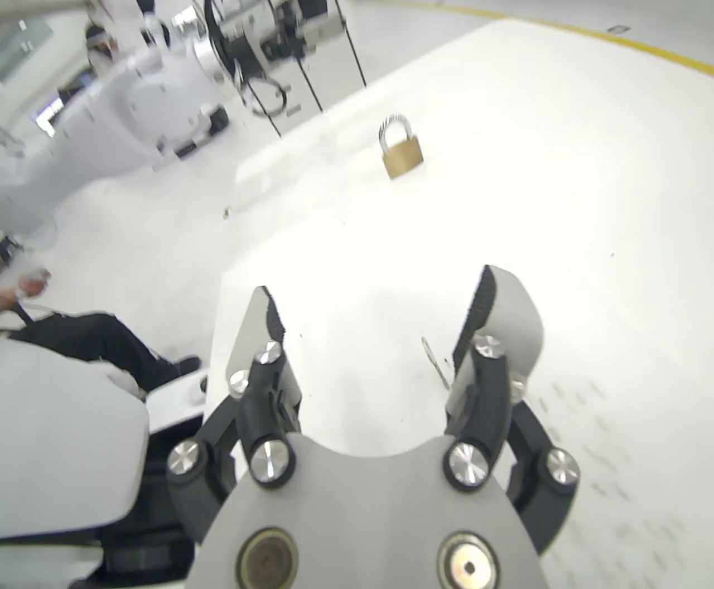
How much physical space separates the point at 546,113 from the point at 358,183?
0.225 meters

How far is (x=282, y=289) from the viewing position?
0.291 metres

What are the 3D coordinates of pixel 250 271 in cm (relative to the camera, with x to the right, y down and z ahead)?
(-13.8, -0.8, 33.5)

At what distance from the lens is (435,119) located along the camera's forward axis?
1.209 feet

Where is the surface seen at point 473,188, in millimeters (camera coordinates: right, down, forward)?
(111, -88, 261)

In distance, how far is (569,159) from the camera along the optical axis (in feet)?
0.771

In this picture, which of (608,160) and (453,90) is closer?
(608,160)

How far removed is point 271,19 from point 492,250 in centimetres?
35.8

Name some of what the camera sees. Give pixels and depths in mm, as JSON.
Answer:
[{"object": "thin silver key", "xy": [434, 361], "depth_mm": 179}, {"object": "padlock", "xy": [402, 157], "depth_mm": 307}]

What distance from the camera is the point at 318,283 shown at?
0.272 meters

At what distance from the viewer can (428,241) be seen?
0.244m

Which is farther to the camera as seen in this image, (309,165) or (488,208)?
(309,165)

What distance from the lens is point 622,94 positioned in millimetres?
257

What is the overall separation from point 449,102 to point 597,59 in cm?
18.6

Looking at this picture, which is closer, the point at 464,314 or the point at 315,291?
the point at 464,314

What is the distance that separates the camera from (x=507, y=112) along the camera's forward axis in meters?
0.314

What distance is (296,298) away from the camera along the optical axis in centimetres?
27.3

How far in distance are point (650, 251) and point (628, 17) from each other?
2.914 m
